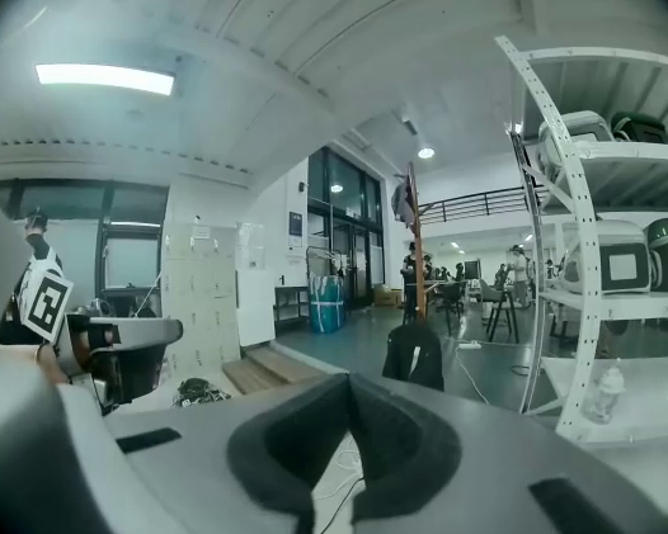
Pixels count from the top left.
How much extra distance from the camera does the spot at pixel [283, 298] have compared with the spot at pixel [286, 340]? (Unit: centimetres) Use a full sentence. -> The range offset of the spot at pixel [283, 298] beyond the spot at pixel [286, 340] is 67 centimeters.
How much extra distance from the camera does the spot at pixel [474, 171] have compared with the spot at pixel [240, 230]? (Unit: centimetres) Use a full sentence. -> The range offset of the spot at pixel [474, 171] beyond the spot at pixel [240, 230] is 249 centimeters.
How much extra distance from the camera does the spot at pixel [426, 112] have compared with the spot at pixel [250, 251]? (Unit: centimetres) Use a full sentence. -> The range offset of the spot at pixel [426, 112] beyond the spot at pixel [250, 251] is 103 centimeters.
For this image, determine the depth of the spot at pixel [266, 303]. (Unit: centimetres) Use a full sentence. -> The z-distance from the camera to the spot at pixel [266, 303] is 259 centimeters.
